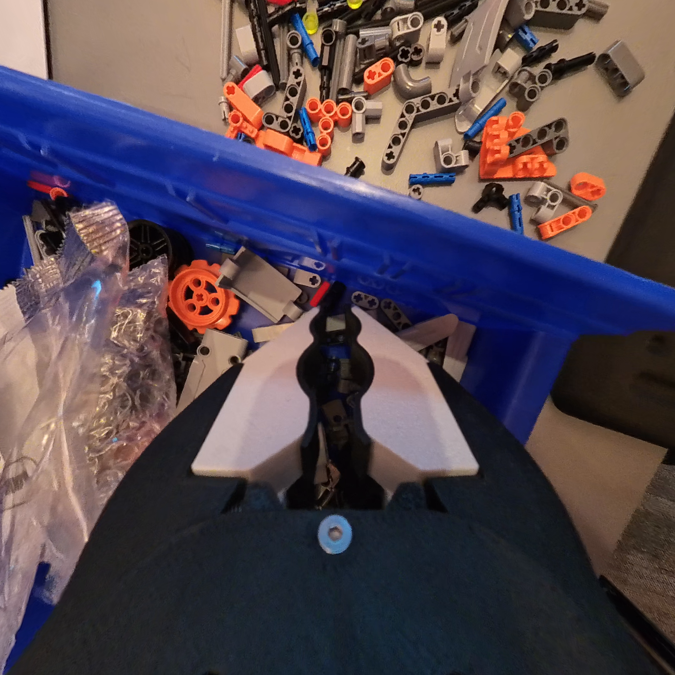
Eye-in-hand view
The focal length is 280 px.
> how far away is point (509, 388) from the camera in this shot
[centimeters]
11.9 cm.
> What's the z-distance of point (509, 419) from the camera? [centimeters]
11.8 cm.
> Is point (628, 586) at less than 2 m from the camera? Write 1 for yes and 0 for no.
1
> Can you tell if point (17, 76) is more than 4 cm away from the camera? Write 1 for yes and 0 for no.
1
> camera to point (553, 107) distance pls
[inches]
5.8 in.
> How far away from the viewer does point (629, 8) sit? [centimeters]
13.9 cm.
